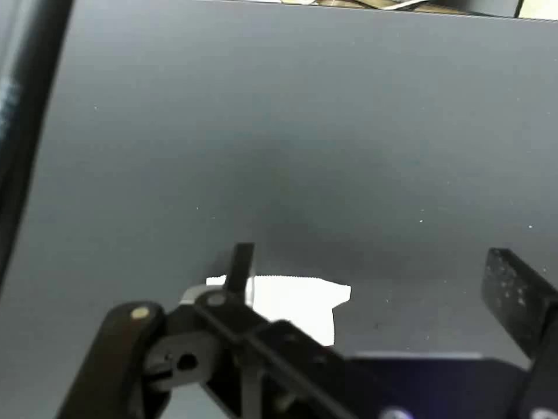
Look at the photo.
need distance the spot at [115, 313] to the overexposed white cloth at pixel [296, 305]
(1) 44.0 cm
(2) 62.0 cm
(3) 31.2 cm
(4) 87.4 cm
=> 1
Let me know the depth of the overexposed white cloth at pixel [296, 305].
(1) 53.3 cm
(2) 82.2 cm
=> 1
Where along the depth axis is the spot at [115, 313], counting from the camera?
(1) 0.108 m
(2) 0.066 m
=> 1
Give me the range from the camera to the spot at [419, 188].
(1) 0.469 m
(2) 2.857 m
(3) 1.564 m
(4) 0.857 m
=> 1
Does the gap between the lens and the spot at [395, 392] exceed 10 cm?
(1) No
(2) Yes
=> 1
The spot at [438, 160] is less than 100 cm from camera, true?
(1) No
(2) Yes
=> 2
